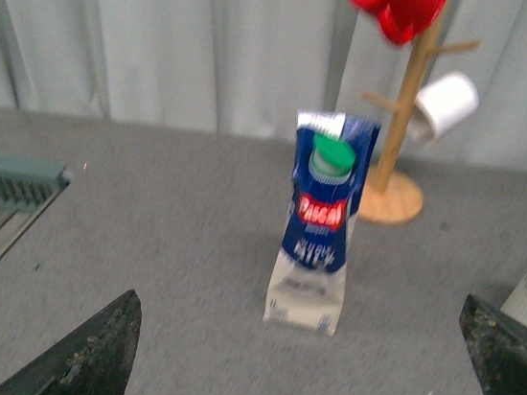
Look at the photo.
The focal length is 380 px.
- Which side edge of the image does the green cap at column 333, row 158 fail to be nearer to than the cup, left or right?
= right
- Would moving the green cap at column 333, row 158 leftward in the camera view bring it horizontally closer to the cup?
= no
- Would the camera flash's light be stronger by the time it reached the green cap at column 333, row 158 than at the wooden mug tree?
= yes
